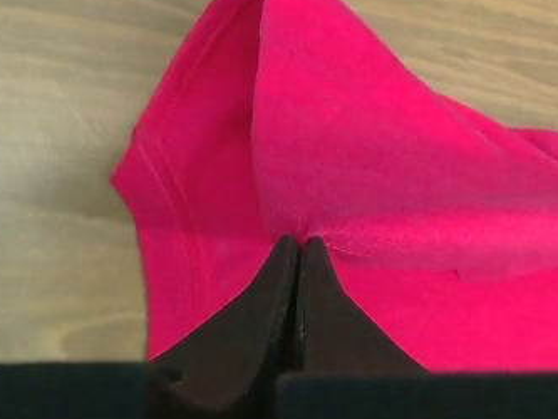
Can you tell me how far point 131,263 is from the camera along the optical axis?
11.87 inches

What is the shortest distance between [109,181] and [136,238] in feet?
0.09

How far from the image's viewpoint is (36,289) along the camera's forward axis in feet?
0.95

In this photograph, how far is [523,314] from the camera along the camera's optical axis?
354 mm

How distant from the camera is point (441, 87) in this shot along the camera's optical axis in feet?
1.12

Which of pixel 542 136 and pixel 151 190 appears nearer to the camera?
pixel 151 190

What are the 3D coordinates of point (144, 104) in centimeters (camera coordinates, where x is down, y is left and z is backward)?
(-4.8, 6.0, -30.0)

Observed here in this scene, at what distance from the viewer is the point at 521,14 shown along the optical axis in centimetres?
35.6

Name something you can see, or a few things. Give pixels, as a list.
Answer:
- cloth [458,213]

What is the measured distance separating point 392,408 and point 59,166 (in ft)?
0.91

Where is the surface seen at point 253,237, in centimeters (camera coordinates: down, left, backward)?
(1.2, 1.1, -30.5)

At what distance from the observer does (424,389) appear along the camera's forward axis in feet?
0.11

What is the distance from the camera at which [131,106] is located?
0.980 feet

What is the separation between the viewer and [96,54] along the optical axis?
0.962 feet

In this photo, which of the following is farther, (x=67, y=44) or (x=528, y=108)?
(x=528, y=108)

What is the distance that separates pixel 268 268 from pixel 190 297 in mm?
186

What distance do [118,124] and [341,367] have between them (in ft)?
0.79

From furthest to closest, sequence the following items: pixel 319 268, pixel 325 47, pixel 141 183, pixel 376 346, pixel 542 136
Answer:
1. pixel 542 136
2. pixel 141 183
3. pixel 325 47
4. pixel 319 268
5. pixel 376 346
